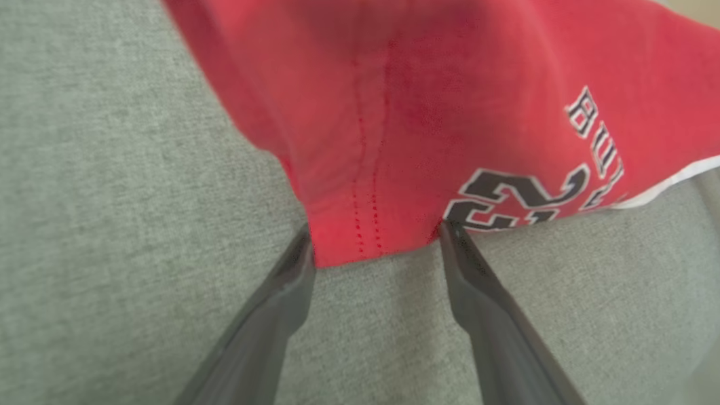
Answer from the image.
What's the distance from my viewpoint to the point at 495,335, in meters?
0.065 meters

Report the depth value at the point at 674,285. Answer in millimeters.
154 millimeters

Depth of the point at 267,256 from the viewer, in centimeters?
9.3 centimeters

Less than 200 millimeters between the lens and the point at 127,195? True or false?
True

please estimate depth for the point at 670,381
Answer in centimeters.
13.2 centimeters

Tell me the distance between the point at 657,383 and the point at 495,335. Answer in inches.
5.0 inches

